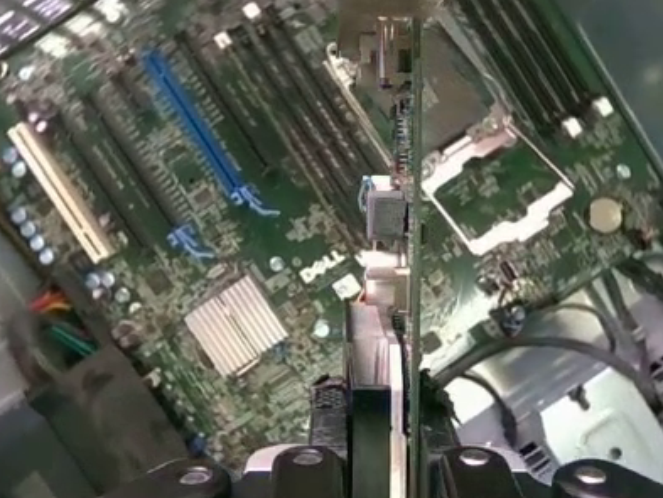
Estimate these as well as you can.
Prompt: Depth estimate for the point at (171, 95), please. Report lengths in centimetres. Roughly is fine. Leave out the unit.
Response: 36

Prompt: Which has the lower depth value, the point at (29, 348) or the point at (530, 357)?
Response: point at (29, 348)

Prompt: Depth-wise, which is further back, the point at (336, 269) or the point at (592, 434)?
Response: point at (336, 269)

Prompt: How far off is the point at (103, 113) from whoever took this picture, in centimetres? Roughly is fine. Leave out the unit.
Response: 37

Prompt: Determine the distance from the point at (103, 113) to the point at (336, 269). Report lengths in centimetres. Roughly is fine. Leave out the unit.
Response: 16

